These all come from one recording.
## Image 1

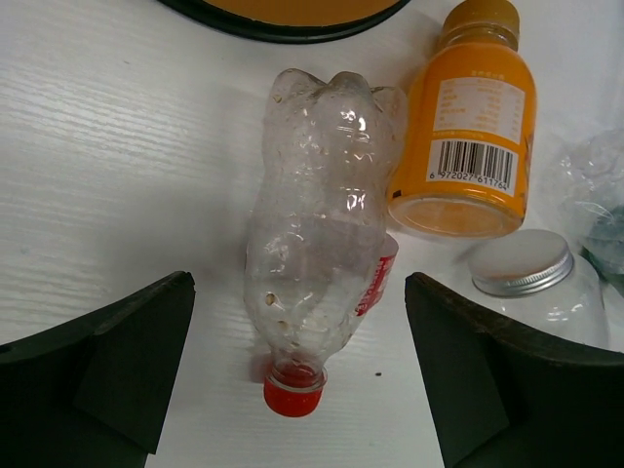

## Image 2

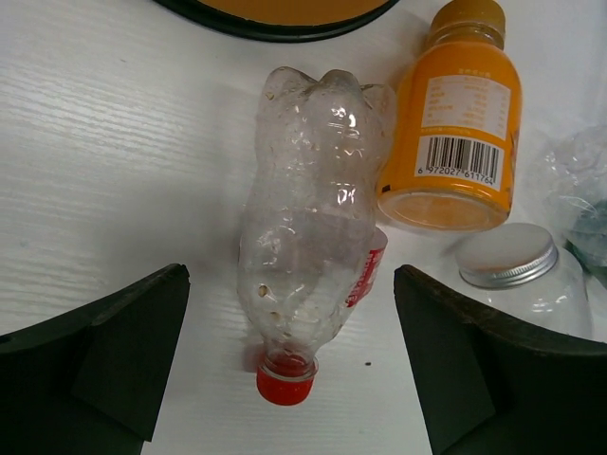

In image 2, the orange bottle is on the right.
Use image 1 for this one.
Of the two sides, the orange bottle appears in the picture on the right.
